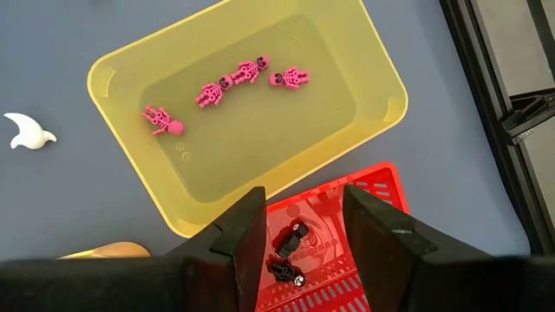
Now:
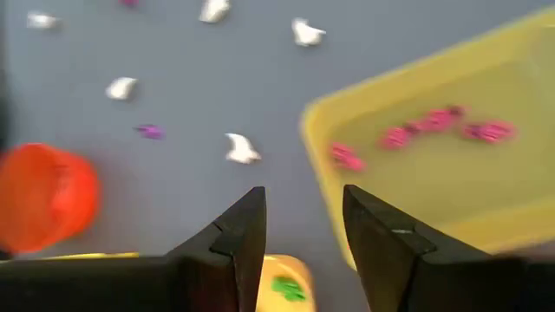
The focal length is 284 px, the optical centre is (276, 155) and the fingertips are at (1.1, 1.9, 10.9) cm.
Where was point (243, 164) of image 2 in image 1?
[34, 150]
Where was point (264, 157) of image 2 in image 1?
[60, 137]
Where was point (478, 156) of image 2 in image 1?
[286, 103]
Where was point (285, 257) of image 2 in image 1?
[114, 246]
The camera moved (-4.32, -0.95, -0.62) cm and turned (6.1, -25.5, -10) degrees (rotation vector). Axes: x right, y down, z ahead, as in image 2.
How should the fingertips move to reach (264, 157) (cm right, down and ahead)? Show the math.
Match in image 1: (60, 137)
Lens distortion: small
Corrected for the turn = (60, 137) rotated by (-6.1, 25.5, 10) degrees = (220, 148)
Disparity in x = 220 - 264 = -44 px
Pixels from centre = 220 - 276 = -56 px
Depth = (focal length · move right - pixels from centre · move ahead) / disparity = (284 · (-4.32) - (-56) · (-0.62)) / (-44) = (-1226.88 - 34.72) / (-44) = -1261.6 / (-44) = 28.7 cm
Right of the camera = (x - centre x) · depth / focal length = (264 - 276) · 28.7 / 284 = -1.2 cm
Down from the camera = (y - centre y) · depth / focal length = (157 - 155) · 28.7 / 284 = 0.2 cm
Offset = (right, down, depth) - fingertips = (-1.2, 0.2, 28.7) - (1.1, 1.9, 10.9) = (-2.3, -1.7, 17.8) cm
Between the fingers? no
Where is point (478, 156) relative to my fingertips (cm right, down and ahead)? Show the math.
Match in image 1: (286, 103)
Lens distortion: small
Corrected for the turn = (286, 103) rotated by (-6.1, 25.5, 10) degrees = (430, 144)
Disparity in x = 430 - 478 = -48 px
Pixels from centre = 430 - 276 = 154 px
Depth = (focal length · move right - pixels from centre · move ahead) / disparity = (284 · (-4.32) - 154 · (-0.62)) / (-48) = (-1226.88 - (-95.48)) / (-48) = -1131.4 / (-48) = 23.6 cm
Right of the camera ≈ 17.1 cm
Down from the camera ≈ 0.1 cm
Offset = (right, down, depth) - fingertips = (17.1, 0.1, 23.6) - (1.1, 1.9, 10.9) = (16.0, -1.8, 12.7) cm
Between the fingers? no
